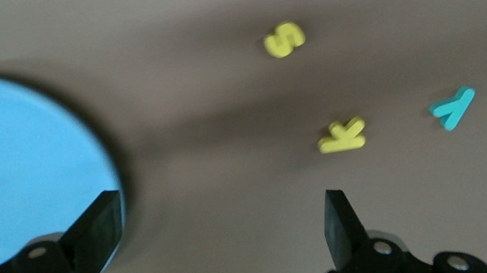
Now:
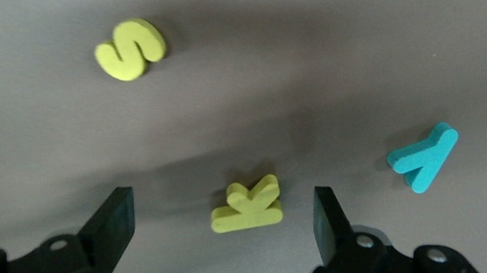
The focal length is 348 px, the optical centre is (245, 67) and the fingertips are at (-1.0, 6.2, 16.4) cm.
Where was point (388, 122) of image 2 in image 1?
[430, 84]
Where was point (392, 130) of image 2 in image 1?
[433, 89]
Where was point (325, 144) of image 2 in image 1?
[392, 97]
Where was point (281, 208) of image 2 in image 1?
[363, 137]
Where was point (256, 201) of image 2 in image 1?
[348, 132]
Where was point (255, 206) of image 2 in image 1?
[347, 135]
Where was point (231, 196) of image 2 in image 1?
[333, 129]
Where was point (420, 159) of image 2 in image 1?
[450, 107]
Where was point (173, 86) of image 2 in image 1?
[305, 61]
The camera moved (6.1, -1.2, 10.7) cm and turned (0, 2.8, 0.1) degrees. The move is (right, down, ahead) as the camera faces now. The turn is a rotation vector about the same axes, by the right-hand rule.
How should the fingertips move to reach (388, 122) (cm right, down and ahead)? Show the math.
In image 1: (430, 84)
Lens distortion: small
Corrected for the turn = (430, 84) rotated by (0, -2.8, -0.1) degrees = (409, 83)
Disparity in y = 83 - 122 = -39 px
Pixels from centre = 83 - 67 = 16 px
Depth = (focal length * move down - pixels from centre * move ahead) / disparity = (348 * (-1.2) - 16 * 10.7) / (-39) = (-417.6 - 171.2) / (-39) = -588.8 / (-39) = 15.1 cm
Right of the camera = (x - centre x) * depth / focal length = (388 - 245) * 15.1 / 348 = 6.2 cm
Down from the camera = (y - centre y) * depth / focal length = (122 - 67) * 15.1 / 348 = 2.4 cm
Offset = (right, down, depth) - fingertips = (6.2, 2.4, 15.1) - (-1.0, 6.2, 16.4) = (7.2, -3.8, -1.3) cm
Between the fingers? no
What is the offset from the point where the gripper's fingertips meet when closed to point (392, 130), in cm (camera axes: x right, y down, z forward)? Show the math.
In image 1: (433, 89)
Lens distortion: small
Corrected for the turn = (433, 89) rotated by (0, -2.8, -0.1) degrees = (412, 88)
Disparity in y = 88 - 130 = -42 px
Pixels from centre = 88 - 67 = 21 px
Depth = (focal length * move down - pixels from centre * move ahead) / disparity = (348 * (-1.2) - 21 * 10.7) / (-42) = (-417.6 - 224.7) / (-42) = -642.3 / (-42) = 15.3 cm
Right of the camera = (x - centre x) * depth / focal length = (392 - 245) * 15.3 / 348 = 6.5 cm
Down from the camera = (y - centre y) * depth / focal length = (130 - 67) * 15.3 / 348 = 2.8 cm
Offset = (right, down, depth) - fingertips = (6.5, 2.8, 15.3) - (-1.0, 6.2, 16.4) = (7.5, -3.4, -1.1) cm
Between the fingers? no
